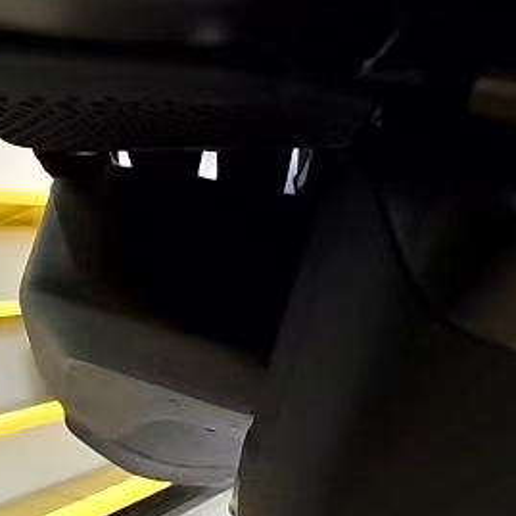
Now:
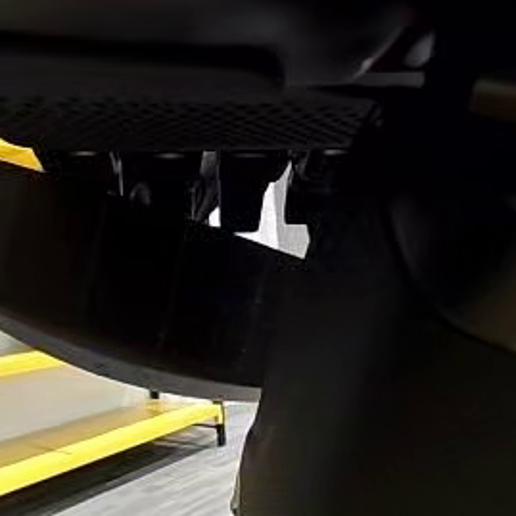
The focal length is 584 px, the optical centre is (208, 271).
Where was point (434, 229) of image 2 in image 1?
on the gripper
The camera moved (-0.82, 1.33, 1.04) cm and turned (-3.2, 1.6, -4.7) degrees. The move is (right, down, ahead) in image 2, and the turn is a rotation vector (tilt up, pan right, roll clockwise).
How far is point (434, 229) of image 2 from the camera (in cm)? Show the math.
Same point in image 1: it moves with the camera, so can't triangulate
Estimated depth ≈ 6.2 cm
